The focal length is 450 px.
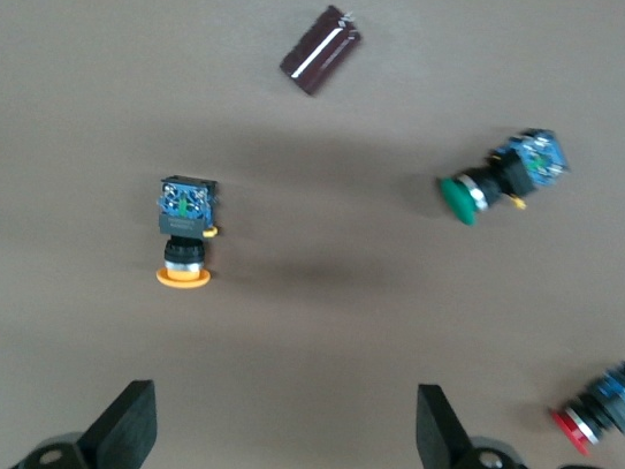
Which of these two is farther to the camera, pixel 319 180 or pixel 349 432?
pixel 349 432

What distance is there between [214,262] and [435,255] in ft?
0.572

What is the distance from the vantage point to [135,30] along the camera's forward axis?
30.6cm

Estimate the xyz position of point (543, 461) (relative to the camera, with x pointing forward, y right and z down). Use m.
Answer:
(0.401, 0.211, 0.207)

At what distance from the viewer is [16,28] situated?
1.015 feet

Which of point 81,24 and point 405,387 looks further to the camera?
point 405,387

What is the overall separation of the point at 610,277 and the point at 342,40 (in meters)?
0.274

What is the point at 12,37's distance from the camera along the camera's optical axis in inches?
12.26

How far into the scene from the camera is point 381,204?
0.336 meters

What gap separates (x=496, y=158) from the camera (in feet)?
1.004

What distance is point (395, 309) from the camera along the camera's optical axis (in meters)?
0.362

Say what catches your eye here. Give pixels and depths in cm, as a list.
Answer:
- green button (498, 178): 30.3 cm
- dark purple cylinder (321, 50): 28.1 cm
- red button (597, 409): 35.9 cm

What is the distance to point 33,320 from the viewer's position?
0.381 meters

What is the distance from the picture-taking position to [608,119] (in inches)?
12.15

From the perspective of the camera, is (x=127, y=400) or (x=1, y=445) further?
(x=1, y=445)

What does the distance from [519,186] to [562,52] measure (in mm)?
95

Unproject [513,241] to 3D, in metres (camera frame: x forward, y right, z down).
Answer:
(0.339, 0.155, 0.005)

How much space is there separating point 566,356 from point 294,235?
0.250 metres
